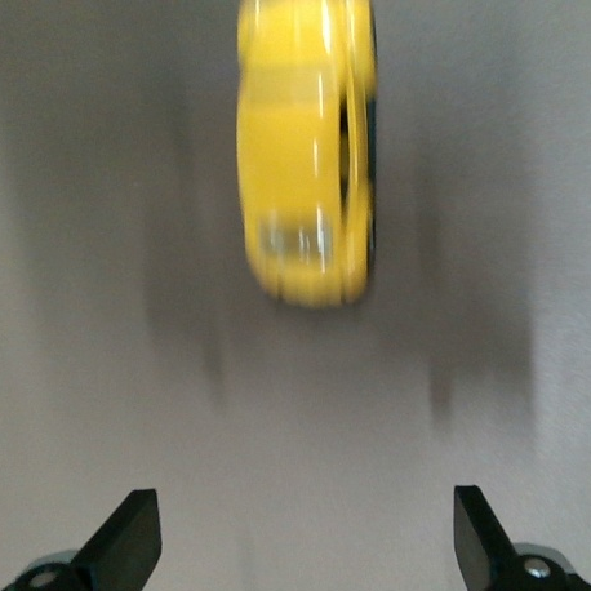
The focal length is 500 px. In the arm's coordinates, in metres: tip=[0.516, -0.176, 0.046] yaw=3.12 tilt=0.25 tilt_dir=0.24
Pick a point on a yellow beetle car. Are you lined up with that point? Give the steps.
Yellow beetle car: pixel (305, 50)
Where the gripper would land: (336, 443)
Error right in the image: about 0.001 m
Error up in the image: about 0.136 m
Image right, in the arm's axes = (cos(yaw), sin(yaw)) = (cos(3.12), sin(3.12)) = (-1.000, 0.022)
Image up, in the arm's axes = (-sin(yaw), cos(yaw)) = (-0.022, -1.000)
Move = error right * image right + error up * image up = 0.001 * (-1.000, 0.022) + 0.136 * (-0.022, -1.000) = (-0.004, -0.136) m
Goal = tip + move = (0.516, -0.176) + (-0.004, -0.136) = (0.512, -0.312) m
Distance to move = sqrt((-0.004)^2 + (-0.136)^2) = 0.136 m
Lined up (within 0.02 m)? 0.136 >= 0.02, so no
